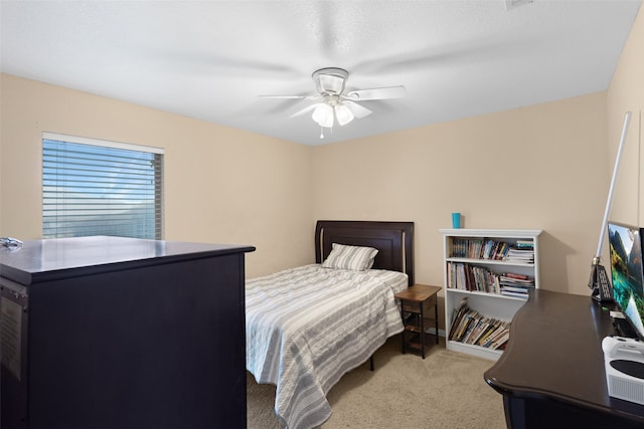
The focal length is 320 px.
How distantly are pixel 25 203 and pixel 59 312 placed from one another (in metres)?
2.36

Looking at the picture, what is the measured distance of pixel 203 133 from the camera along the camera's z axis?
3.38 meters

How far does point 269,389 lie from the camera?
2514 mm

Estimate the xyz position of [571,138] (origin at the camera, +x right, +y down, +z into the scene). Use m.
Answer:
(2.20, -0.68, 2.84)

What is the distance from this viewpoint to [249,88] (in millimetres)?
2535

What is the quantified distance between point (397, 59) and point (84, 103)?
8.01 feet

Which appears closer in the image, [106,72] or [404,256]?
[106,72]

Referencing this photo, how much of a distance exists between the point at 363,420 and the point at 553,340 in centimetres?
133

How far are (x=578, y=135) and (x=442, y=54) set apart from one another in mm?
1694

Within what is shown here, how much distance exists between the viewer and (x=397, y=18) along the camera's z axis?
1.65 metres

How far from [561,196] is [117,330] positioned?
3.41 m

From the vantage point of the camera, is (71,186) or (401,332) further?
(401,332)

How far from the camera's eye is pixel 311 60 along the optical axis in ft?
6.82

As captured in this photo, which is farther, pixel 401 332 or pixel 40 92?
pixel 401 332

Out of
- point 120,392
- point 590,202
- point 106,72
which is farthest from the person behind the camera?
point 590,202

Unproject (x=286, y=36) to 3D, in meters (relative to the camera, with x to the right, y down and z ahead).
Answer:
(-0.20, -1.00, 1.80)

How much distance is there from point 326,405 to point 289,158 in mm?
3082

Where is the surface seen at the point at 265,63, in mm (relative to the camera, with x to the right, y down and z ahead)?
(-374, -993, 2115)

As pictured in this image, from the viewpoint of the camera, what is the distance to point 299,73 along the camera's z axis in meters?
2.26

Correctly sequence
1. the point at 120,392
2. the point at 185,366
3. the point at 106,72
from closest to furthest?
the point at 120,392 → the point at 185,366 → the point at 106,72

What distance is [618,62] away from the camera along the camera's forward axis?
2148 mm

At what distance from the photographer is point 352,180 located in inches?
168

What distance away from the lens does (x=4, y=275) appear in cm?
62
